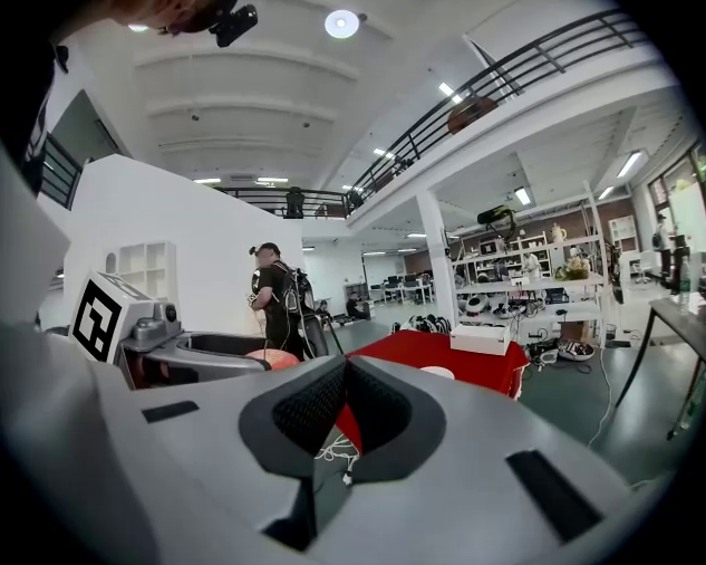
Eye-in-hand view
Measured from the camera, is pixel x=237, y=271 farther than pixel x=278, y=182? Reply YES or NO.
NO
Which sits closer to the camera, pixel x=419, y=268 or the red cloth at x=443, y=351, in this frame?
red cloth at x=443, y=351
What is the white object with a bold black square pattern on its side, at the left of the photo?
It is a white cube with a black-and-white marker printed on it.
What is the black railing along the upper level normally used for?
Keeping people from falling off
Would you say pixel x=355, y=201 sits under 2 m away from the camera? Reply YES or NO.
NO
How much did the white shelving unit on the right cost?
The photo doesn't show what the shelving unit cost, so I can't tell.
